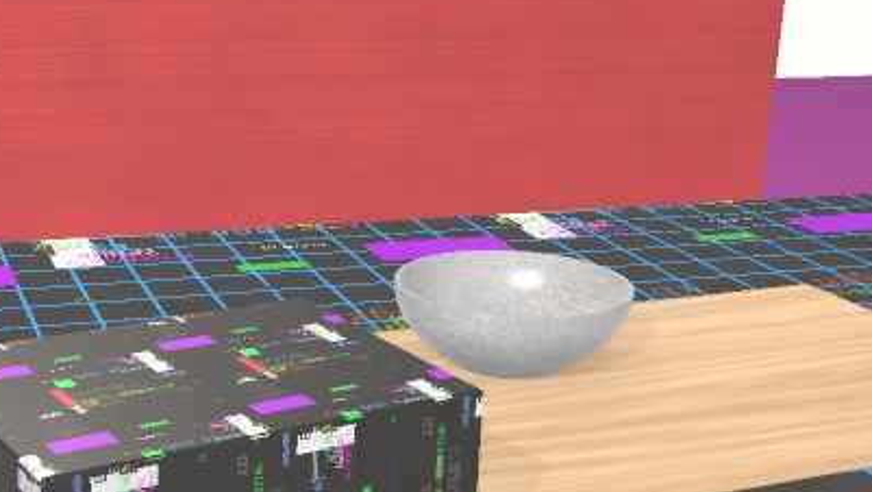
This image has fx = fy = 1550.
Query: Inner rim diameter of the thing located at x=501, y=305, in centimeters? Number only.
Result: 9.9
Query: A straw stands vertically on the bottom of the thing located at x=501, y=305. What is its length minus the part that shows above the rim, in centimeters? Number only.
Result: 2.8
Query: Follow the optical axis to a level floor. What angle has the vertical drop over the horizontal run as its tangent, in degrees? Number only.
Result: 15
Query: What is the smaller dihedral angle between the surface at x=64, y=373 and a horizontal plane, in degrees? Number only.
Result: 0
